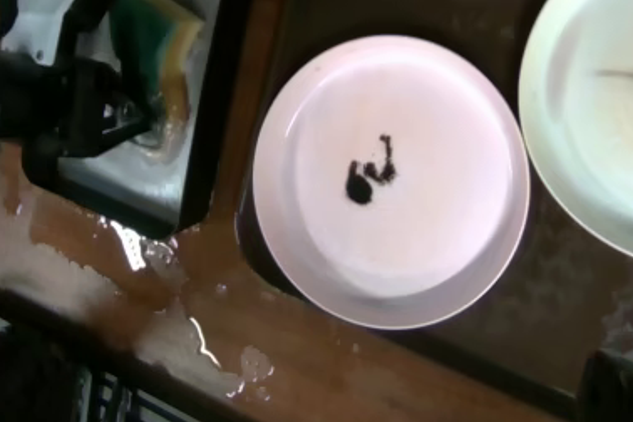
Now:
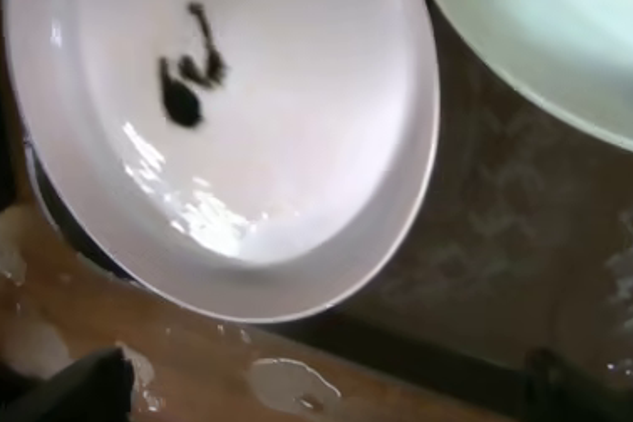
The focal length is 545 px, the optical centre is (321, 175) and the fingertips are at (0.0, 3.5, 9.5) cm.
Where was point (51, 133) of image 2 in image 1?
[266, 189]
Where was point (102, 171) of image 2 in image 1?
[290, 220]
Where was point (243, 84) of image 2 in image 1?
[404, 185]
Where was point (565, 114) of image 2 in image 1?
[592, 232]
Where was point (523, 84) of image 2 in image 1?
[571, 213]
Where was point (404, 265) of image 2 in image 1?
[482, 308]
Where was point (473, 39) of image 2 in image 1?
[549, 185]
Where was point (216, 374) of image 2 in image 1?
[325, 373]
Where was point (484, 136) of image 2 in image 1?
[543, 240]
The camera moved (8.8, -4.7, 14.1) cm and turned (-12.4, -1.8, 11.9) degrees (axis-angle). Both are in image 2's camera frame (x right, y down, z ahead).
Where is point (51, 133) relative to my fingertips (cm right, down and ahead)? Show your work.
In image 1: (266, 189)
Lens distortion: small
Without the rotation = (266, 189) rotated by (12.4, 1.8, -11.9) degrees = (274, 80)
Disparity in x = 274 − 51 = 223 px
Pixels from centre = 274 − 321 = -47 px
Depth = (focal length × move right − pixels from centre × move ahead) / disparity = (545 × 8.8 − (-47) × 14.1) / 223 = (4796 − (-662.7)) / 223 = 5458.7 / 223 = 24.5 cm
Right of the camera ≈ -12.3 cm
Down from the camera ≈ -1.9 cm
From the fingertips = (right, down, depth) − fingertips = (-12.3, -1.9, 24.5) − (0.0, 3.5, 9.5) = (-12.3, -5.4, 15.0) cm
Is that point where the fingertips would close? no
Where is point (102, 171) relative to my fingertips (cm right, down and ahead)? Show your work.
In image 1: (290, 220)
Lens distortion: small
Without the rotation = (290, 220) rotated by (12.4, 1.8, -11.9) degrees = (305, 106)
Disparity in x = 305 − 102 = 203 px
Pixels from centre = 305 − 321 = -16 px
Depth = (focal length × move right − pixels from centre × move ahead) / disparity = (545 × 8.8 − (-16) × 14.1) / 203 = (4796 − (-225.6)) / 203 = 5021.6 / 203 = 24.7 cm
Right of the camera = (x − centre x) × depth / focal length = (102 − 321) × 24.7 / 545 = -9.9 cm
Down from the camera = (y − centre y) × depth / focal length = (171 − 175) × 24.7 / 545 = -0.2 cm
From the fingertips = (right, down, depth) − fingertips = (-9.9, -0.2, 24.7) − (0.0, 3.5, 9.5) = (-9.9, -3.7, 15.2) cm
Is that point where the fingertips would close? no
